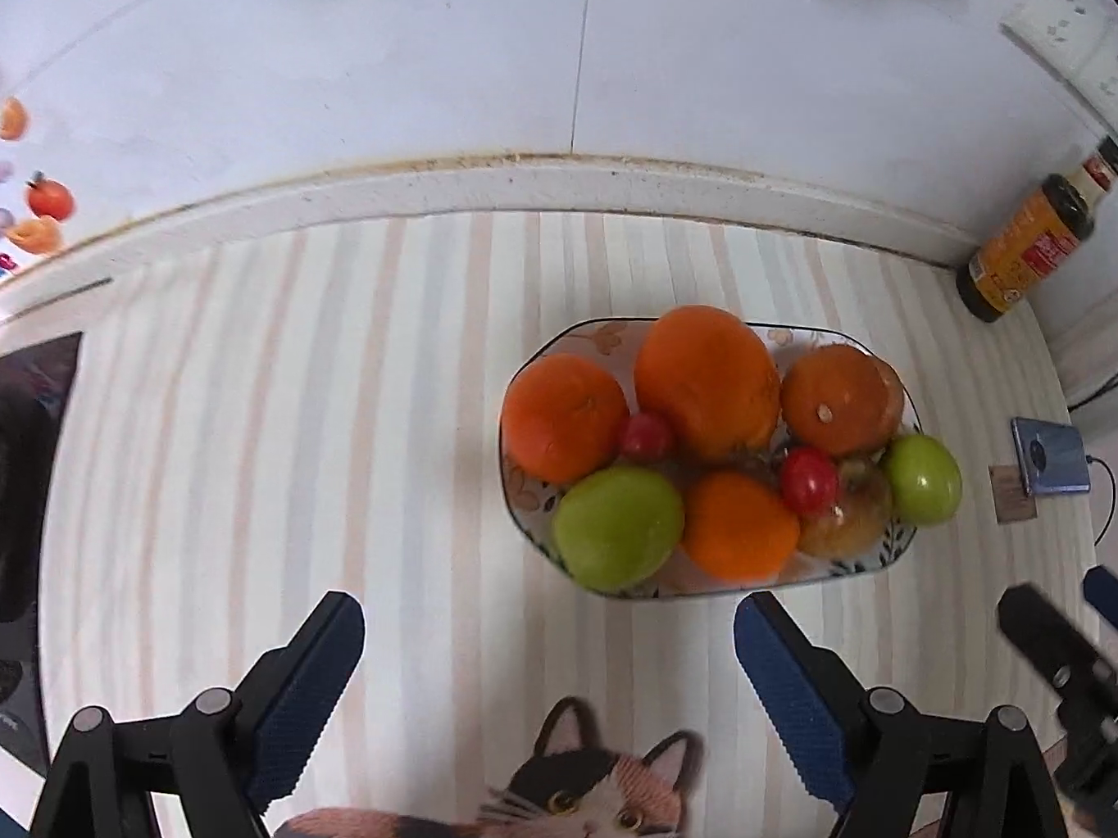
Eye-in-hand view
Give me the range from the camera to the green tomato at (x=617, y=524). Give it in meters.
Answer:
Roughly 0.208 m from the viewpoint.
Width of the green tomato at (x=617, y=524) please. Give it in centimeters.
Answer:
The green tomato at (x=617, y=524): about 5.9 cm.
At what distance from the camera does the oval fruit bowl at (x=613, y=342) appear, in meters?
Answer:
The camera is 0.280 m from the oval fruit bowl at (x=613, y=342).
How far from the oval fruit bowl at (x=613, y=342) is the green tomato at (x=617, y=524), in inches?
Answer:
Close to 4.6 in.
